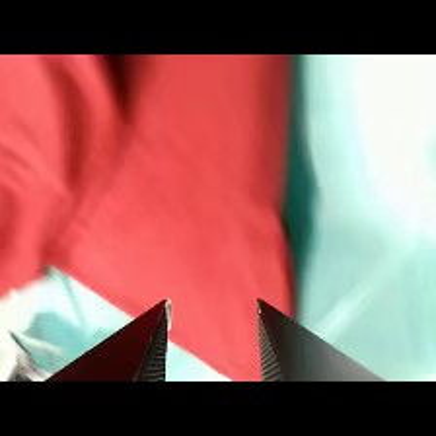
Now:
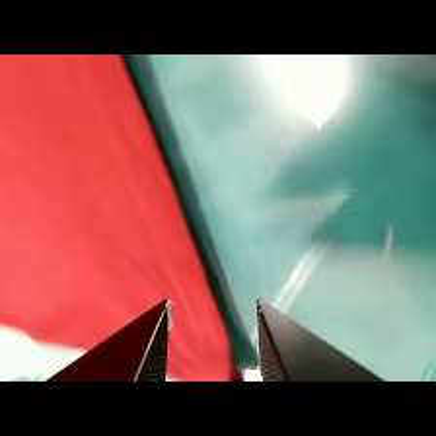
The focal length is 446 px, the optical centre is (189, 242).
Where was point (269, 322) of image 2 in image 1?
on the gripper
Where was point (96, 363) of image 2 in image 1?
on the gripper
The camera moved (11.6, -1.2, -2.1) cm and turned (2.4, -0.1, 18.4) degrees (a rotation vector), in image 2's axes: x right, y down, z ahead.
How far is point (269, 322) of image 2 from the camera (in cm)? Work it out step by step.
In image 1: it moves with the camera, so can't triangulate
Depth ≈ 14.7 cm
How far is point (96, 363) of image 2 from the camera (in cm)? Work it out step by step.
In image 1: it moves with the camera, so can't triangulate
Depth ≈ 11.6 cm
